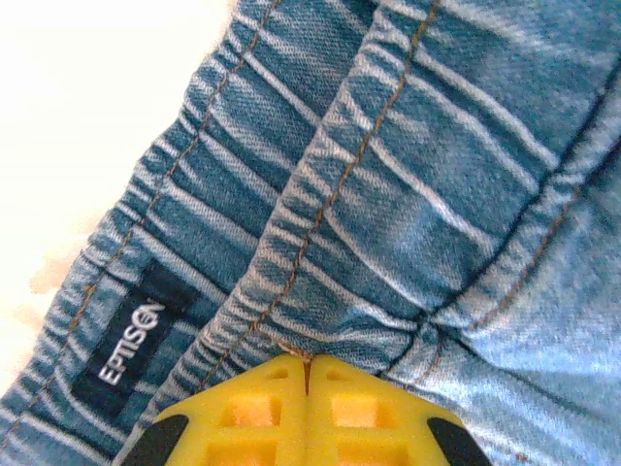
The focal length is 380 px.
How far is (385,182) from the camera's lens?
82mm

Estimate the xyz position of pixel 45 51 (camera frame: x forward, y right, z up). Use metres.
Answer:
(0.095, -0.065, 0.046)

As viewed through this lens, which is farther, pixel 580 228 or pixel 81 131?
pixel 81 131

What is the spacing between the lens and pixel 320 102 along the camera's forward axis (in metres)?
0.089

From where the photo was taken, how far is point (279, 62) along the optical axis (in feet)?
0.289

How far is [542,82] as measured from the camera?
0.250 feet

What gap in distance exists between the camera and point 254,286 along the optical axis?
0.302 ft

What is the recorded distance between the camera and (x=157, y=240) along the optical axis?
0.322 feet

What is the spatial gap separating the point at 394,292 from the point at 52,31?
104mm

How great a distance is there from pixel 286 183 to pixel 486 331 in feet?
0.184

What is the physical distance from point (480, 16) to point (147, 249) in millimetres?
92

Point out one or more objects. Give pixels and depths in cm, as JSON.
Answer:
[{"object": "dark label", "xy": [131, 345], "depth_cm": 10.3}, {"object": "gathered denim", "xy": [437, 194], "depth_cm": 8.0}]

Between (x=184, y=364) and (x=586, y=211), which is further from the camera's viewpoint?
(x=184, y=364)

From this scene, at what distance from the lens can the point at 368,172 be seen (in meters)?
0.083

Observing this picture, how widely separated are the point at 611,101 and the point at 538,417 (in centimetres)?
7.4

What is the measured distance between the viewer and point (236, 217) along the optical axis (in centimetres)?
9.6

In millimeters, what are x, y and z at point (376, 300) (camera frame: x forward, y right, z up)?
(87, 17, -15)
